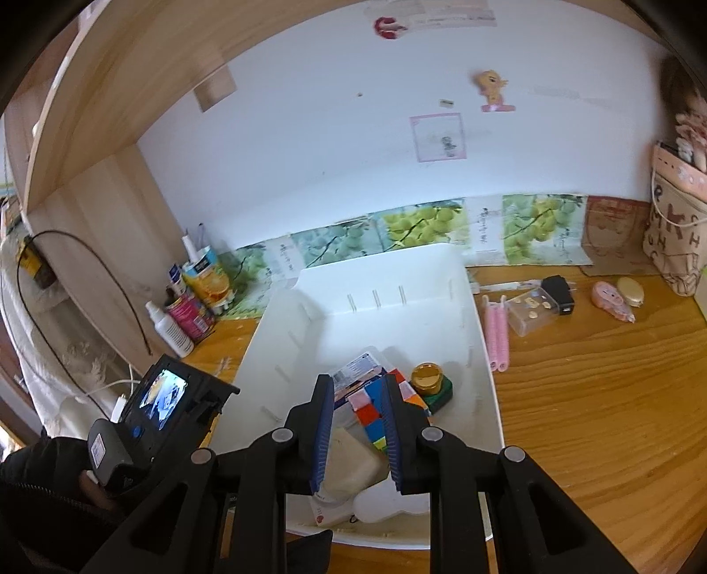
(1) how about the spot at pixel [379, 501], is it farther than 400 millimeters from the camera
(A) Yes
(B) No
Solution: B
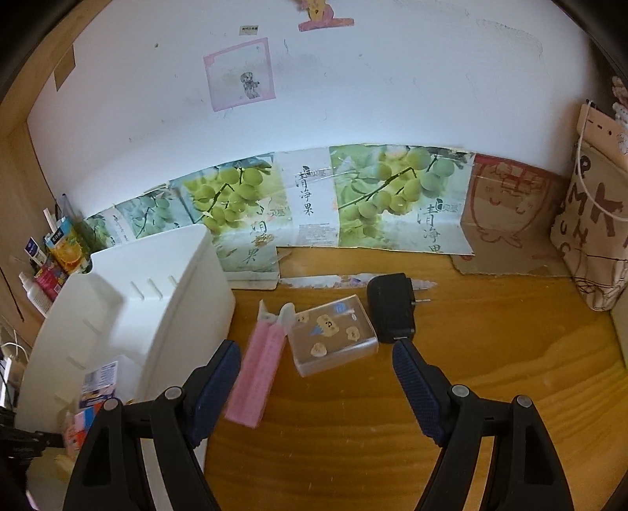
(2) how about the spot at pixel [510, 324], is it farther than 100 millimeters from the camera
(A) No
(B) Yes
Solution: B
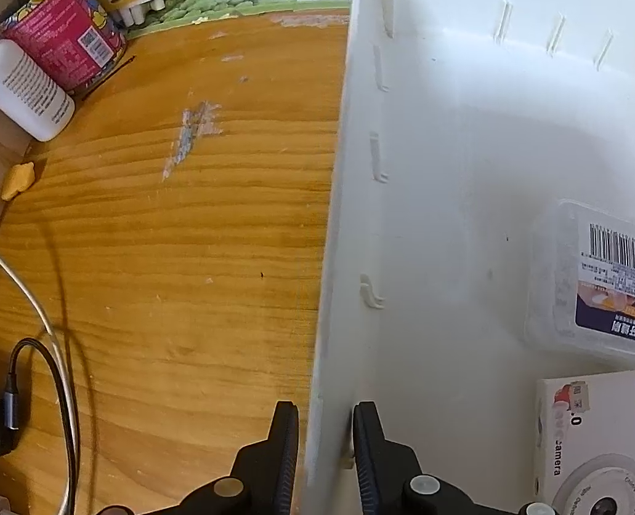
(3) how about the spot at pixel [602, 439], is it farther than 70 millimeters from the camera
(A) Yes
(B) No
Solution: A
